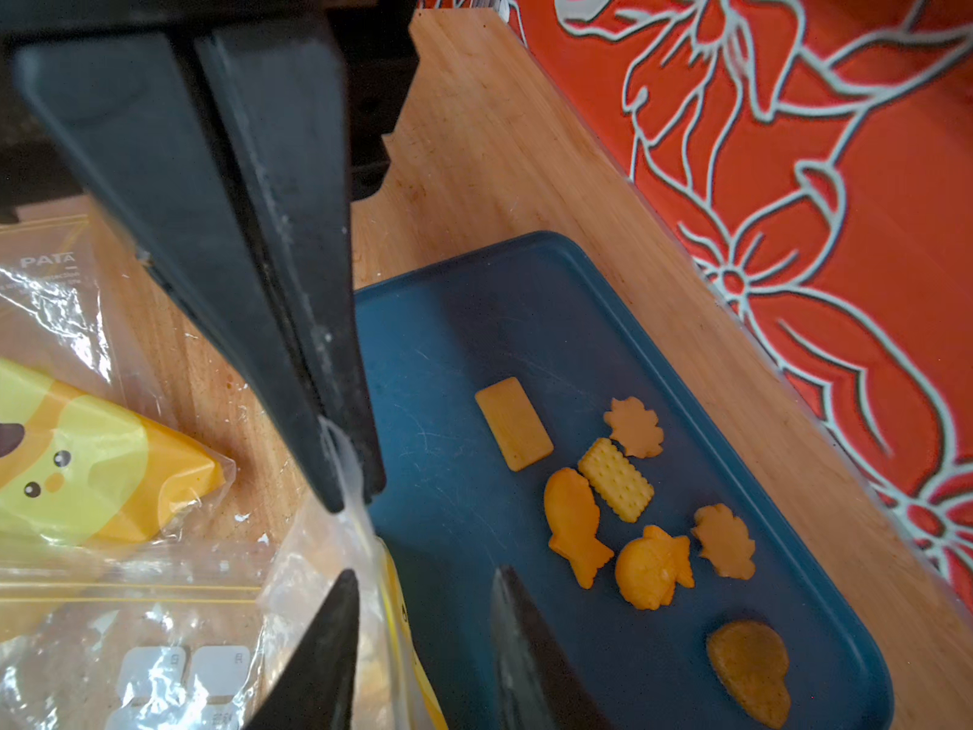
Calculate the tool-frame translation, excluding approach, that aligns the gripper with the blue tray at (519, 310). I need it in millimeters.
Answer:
right 73 mm and down 32 mm
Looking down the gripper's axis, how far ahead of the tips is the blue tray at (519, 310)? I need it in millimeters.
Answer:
approx. 258 mm
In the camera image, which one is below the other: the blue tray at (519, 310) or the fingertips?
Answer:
the fingertips
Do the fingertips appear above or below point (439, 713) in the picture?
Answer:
above
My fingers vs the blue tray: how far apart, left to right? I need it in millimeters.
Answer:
right 73 mm
